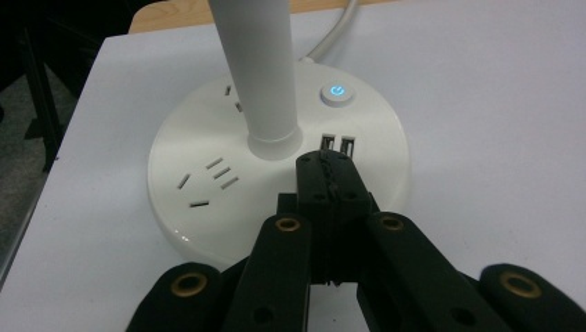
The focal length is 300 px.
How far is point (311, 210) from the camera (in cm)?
7.7
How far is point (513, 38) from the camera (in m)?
0.212
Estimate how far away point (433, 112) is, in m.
0.177
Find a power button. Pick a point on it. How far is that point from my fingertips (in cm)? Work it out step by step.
Where the fingertips would meet: at (318, 186), depth ≈ 11.4 cm
Power button: at (336, 93), depth ≈ 14.6 cm
Ahead = object depth - fingertip depth = 14.6 - 11.4 = 3.2 cm
Right of the fingertips ≈ 1.1 cm
Down from the fingertips ≈ -4.3 cm
Distance = √(ahead² + right² + down²) = √(3.2² + 1.1² + (-4.3)²) = 5.5 cm
